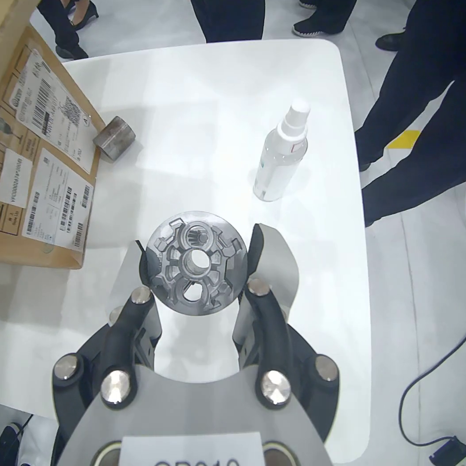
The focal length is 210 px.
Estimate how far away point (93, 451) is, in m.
0.045
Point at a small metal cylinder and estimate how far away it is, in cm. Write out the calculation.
Position in the image: (115, 137)
Edge pixels: (101, 153), (128, 125)
Size in the image = sqrt((128 - 101)^2 + (153 - 125)^2) = 39 px
Actual size: about 5.3 cm
Depth = focal length * actual size / size in the image = 210 * 5.3 / 39 = 28.5 cm
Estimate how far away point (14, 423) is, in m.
0.804
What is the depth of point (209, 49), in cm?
33.5
